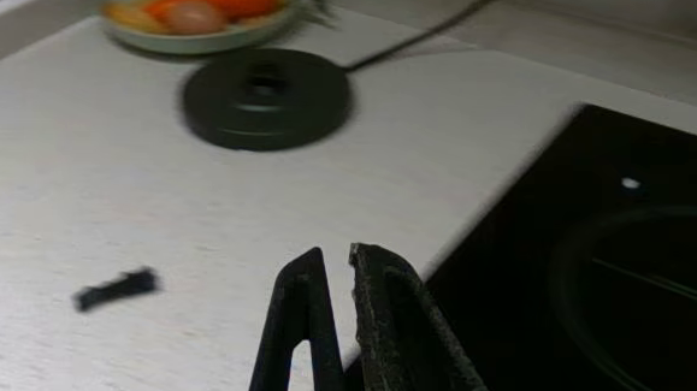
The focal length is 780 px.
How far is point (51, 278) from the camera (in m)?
0.489
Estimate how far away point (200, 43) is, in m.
0.682
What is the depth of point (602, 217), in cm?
51.1
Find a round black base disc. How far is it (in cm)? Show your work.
Pixel: (270, 95)
Edge pixels: (181, 99), (353, 99)
Size in the image = 353 − 181 = 172 px
Real size ≈ 13.7 cm
Distance = focal length × real size ÷ size in the image = 780 × 13.7 ÷ 172 = 62.1 cm
